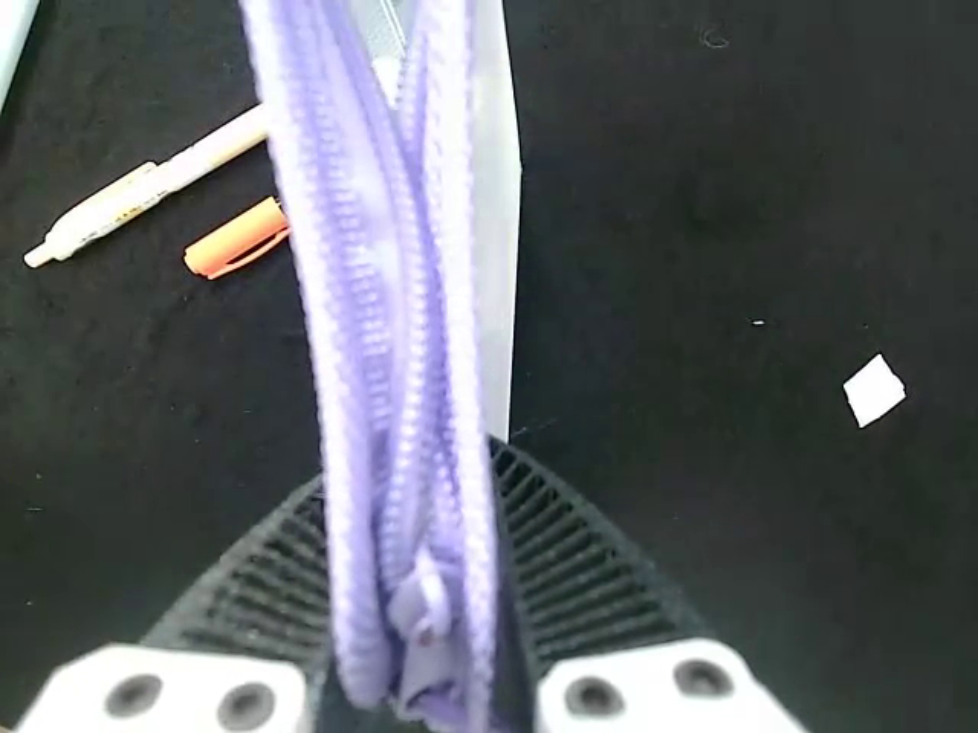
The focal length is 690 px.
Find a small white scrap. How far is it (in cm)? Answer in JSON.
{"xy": [874, 391], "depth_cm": 28.5}
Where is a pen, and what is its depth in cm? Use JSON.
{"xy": [147, 184], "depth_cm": 26.2}
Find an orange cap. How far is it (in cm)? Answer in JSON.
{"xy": [237, 238], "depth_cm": 26.3}
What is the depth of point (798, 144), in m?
0.281
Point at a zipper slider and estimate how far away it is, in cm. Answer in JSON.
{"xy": [417, 600], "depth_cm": 10.1}
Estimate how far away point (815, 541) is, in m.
0.285
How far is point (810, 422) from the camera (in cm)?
28.4
